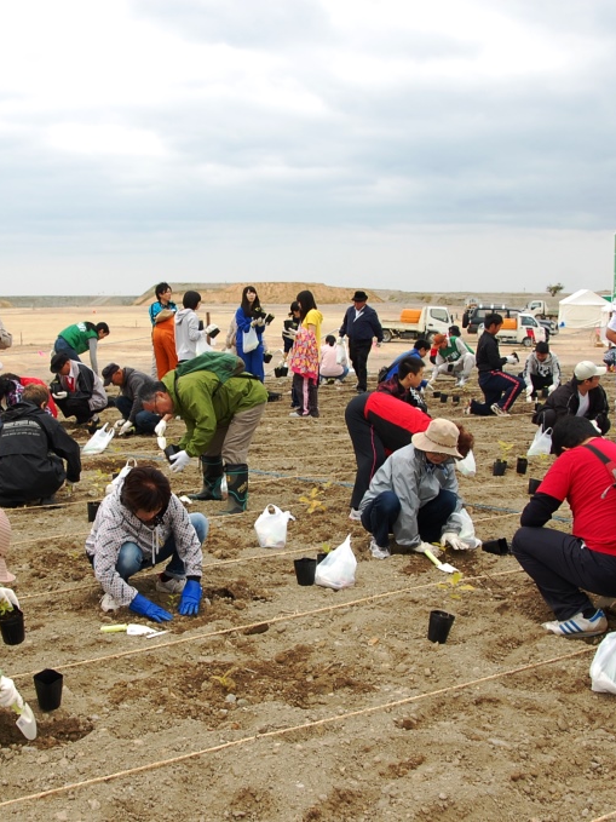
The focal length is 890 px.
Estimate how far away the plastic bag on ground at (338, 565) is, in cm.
512.9
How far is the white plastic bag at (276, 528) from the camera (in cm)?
597.3
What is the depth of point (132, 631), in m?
4.51
